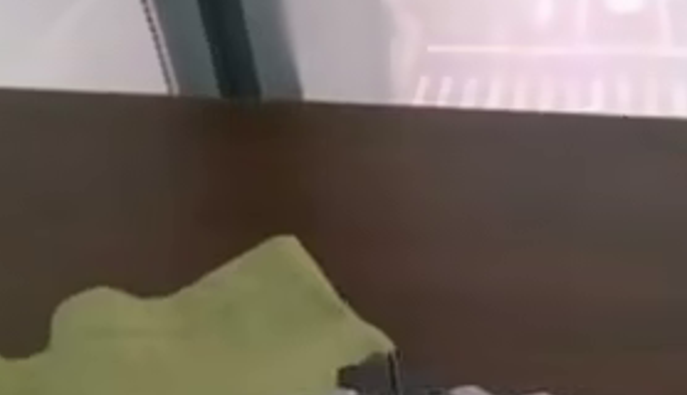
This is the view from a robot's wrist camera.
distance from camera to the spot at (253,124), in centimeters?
55.9 cm
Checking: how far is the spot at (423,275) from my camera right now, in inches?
17.1 in
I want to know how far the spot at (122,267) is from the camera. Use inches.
18.4 in
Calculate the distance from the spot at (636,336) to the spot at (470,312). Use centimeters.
8.0 cm
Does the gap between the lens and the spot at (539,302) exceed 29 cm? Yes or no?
Yes
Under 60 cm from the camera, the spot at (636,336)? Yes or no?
Yes
